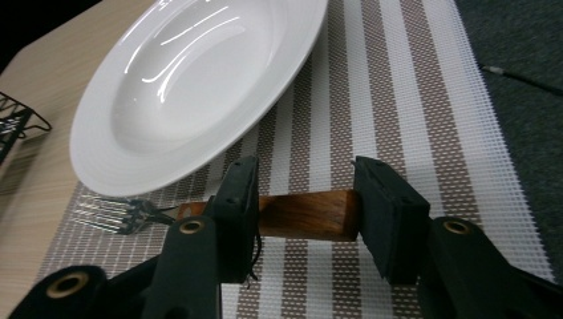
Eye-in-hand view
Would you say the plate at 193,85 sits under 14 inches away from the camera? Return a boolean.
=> True
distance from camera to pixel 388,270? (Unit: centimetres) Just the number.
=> 7.4
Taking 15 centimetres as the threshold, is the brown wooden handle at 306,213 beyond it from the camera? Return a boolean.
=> False
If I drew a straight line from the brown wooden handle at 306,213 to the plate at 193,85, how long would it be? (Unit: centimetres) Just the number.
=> 17.6
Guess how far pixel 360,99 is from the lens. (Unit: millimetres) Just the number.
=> 155
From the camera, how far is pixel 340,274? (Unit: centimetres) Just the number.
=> 11.9
